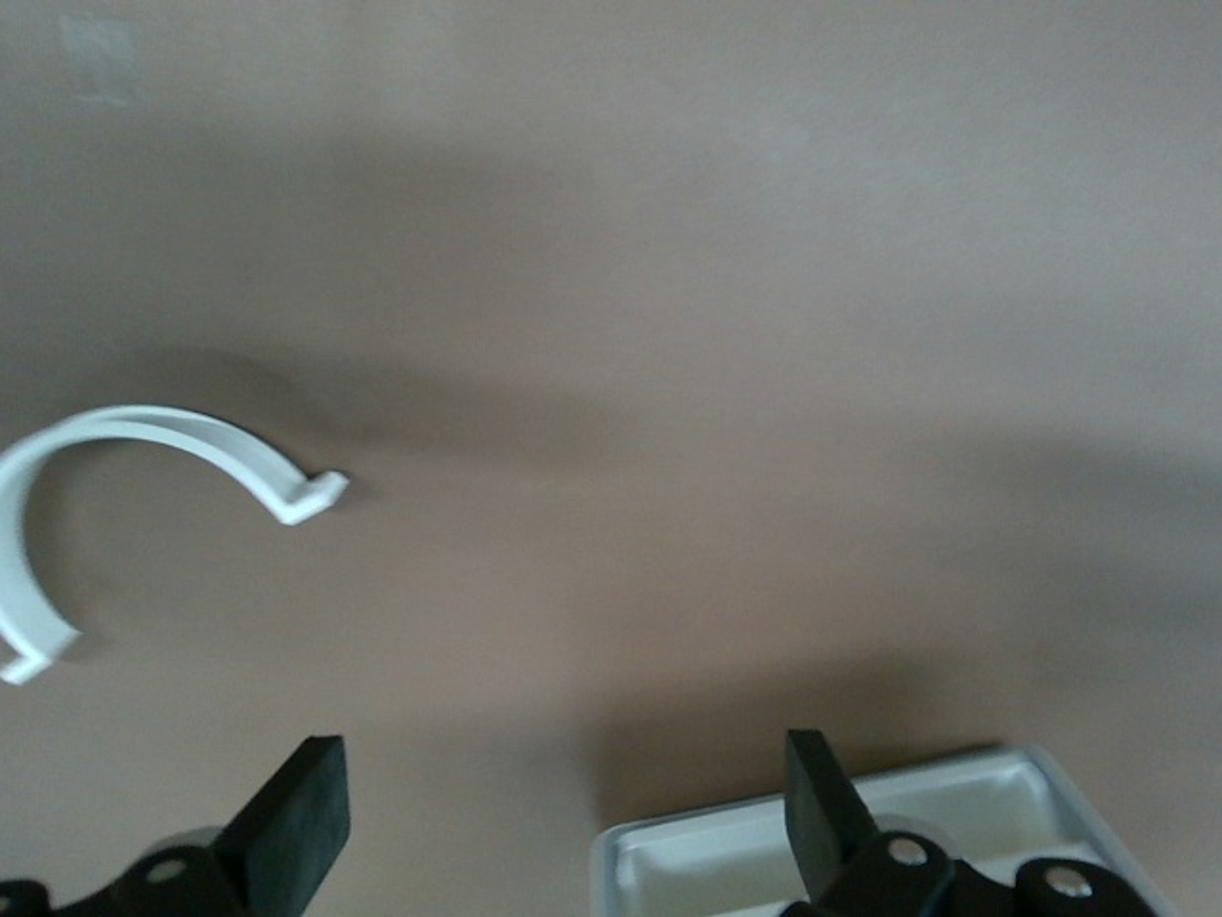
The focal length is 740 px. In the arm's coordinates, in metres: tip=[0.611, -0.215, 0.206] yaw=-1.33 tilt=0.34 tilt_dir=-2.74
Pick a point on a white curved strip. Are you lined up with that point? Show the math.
White curved strip: at (41, 635)
Where the gripper would land: (566, 412)
Gap right in the image ≈ -0.270 m
Gap up in the image ≈ -0.098 m
Image right, in the arm's axes = (cos(yaw), sin(yaw)) = (cos(-1.33), sin(-1.33)) = (0.238, -0.971)
Image up, in the arm's axes = (-sin(yaw), cos(yaw)) = (0.971, 0.238)
Move = gap right · image right + gap up · image up = -0.270 · (0.238, -0.971) + (-0.098) · (0.971, 0.238) = (-0.159, 0.239) m
Goal = tip + move = (0.611, -0.215) + (-0.159, 0.239) = (0.452, 0.024) m
Distance to move = √((-0.159)² + 0.239²) = 0.287 m
Lined up (within 0.02 m)? 0.287 ≥ 0.02, so no
